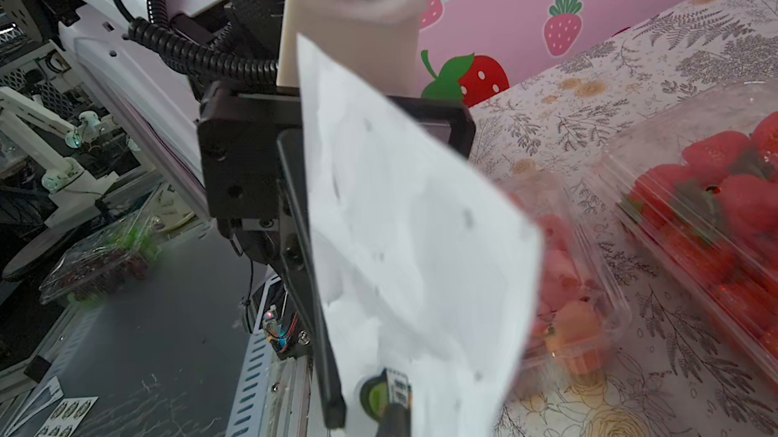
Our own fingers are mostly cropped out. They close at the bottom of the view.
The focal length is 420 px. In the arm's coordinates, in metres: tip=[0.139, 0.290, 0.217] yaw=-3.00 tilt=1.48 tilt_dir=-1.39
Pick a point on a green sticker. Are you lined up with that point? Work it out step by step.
Green sticker: pixel (379, 395)
Where the gripper would land if lowered straight down: below the picture
Gap right in the picture ≈ -0.001 m
Gap up in the picture ≈ -0.002 m
Picture right, in the arm's axes = (cos(yaw), sin(yaw)) = (cos(-3.00), sin(-3.00)) = (-0.990, -0.141)
Picture up, in the arm's axes = (-sin(yaw), cos(yaw)) = (0.141, -0.990)
Move = gap right × picture right + gap up × picture up = -0.001 × (-0.990, -0.141) + (-0.002) × (0.141, -0.990) = (0.001, 0.002) m
Target = tip + move = (0.139, 0.290) + (0.001, 0.002) = (0.140, 0.292) m
Distance to move = √(0.001² + 0.002²) = 0.002 m
Lined up (within 0.02 m)? 0.002 < 0.02, so yes
